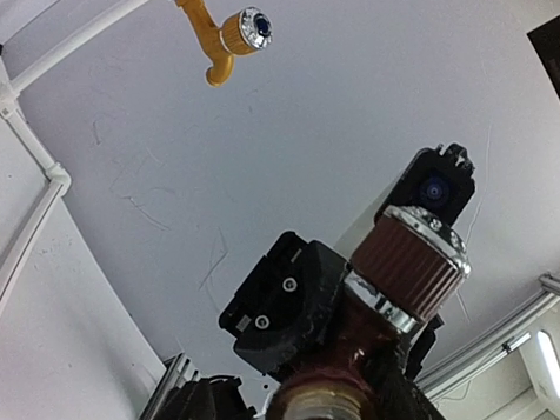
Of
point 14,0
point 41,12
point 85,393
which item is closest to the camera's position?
point 85,393

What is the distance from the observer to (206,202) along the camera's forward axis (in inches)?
27.94

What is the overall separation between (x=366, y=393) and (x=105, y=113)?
0.730 metres

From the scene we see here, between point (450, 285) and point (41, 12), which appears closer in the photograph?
point (450, 285)

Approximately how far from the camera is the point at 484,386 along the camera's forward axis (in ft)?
13.217

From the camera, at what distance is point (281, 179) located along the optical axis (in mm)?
706

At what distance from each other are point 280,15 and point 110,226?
0.503 meters

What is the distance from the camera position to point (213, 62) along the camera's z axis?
0.353 metres

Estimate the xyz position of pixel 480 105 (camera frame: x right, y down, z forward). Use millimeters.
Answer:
(386, -200, 687)

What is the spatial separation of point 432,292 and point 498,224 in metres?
0.697

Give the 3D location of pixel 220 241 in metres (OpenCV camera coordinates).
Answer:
(-0.107, 0.057, 0.716)

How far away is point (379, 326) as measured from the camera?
0.123m

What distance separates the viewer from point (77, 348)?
1.629 ft

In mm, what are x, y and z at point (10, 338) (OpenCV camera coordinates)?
(-322, 154, 388)

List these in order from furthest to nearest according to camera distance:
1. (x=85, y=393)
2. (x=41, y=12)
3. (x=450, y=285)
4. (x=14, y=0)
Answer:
(x=41, y=12) > (x=14, y=0) > (x=85, y=393) > (x=450, y=285)

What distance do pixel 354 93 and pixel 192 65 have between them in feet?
0.987

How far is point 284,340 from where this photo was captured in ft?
0.475

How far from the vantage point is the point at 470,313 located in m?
0.722

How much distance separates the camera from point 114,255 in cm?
71.3

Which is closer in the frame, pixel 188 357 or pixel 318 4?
pixel 318 4

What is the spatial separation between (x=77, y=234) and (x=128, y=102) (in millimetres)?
260

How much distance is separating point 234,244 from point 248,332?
53.9 centimetres

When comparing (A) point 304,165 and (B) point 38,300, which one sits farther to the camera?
(A) point 304,165
